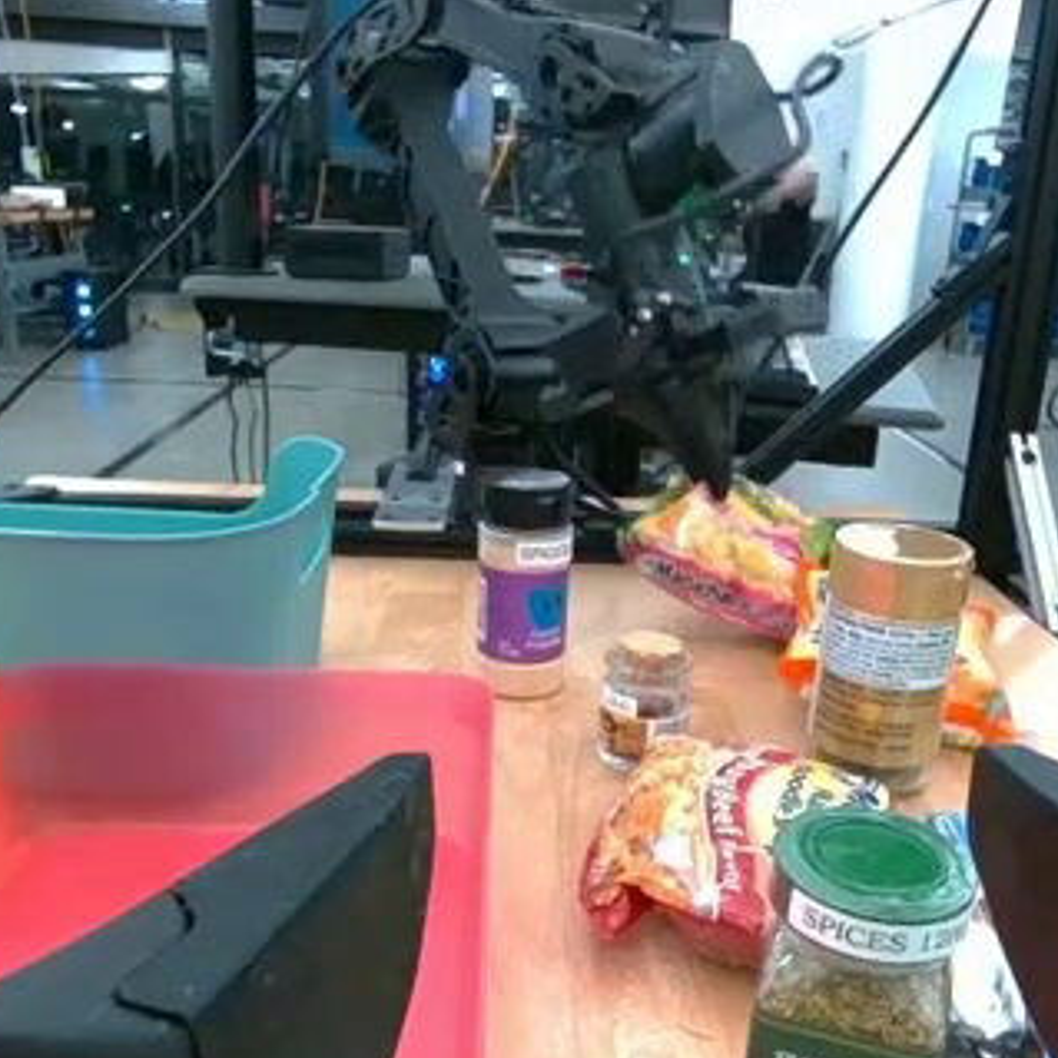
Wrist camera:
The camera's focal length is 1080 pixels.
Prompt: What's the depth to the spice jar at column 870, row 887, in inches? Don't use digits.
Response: Nine inches.

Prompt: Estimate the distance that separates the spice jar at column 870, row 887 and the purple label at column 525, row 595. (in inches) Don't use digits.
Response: Thirteen inches.

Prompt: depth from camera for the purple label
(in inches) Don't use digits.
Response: Twenty-one inches.

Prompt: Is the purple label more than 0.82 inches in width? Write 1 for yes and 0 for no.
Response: 1

